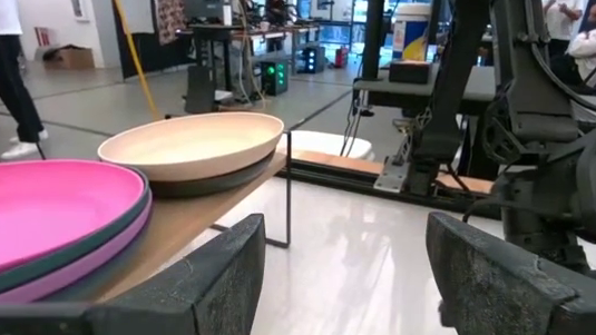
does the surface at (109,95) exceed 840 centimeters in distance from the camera Nope.
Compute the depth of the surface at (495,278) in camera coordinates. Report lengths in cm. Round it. About 7 centimeters.
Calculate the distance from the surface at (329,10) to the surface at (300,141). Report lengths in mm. About 4375 millimeters.
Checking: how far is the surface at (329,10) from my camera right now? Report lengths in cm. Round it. About 531 centimeters.
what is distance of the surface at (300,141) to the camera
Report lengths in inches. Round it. About 61 inches.
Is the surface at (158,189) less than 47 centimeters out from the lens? Yep.
